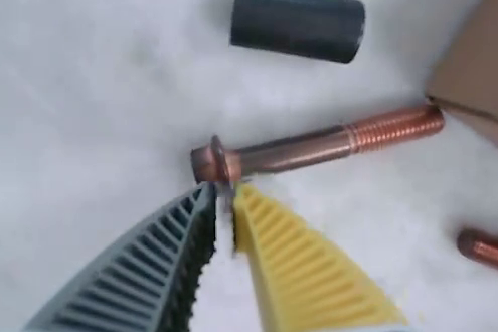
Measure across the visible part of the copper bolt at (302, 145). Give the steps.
Actual span ≈ 7.6 cm
Edge pixels: (192, 163), (444, 124)
Span in the image = √((444 - 192)² + (163 - 124)²) = 255 px
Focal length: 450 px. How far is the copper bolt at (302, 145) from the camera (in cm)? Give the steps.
Depth = focal length · actual span / span in the image = 450 · 7.6 / 255 = 13.4 cm
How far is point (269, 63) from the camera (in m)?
0.136
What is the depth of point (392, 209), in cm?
14.6
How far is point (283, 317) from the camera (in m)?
0.085
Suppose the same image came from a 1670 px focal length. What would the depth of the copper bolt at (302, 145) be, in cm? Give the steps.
Depth = focal length · actual span / span in the image = 1670 · 7.6 / 255 = 49.8 cm
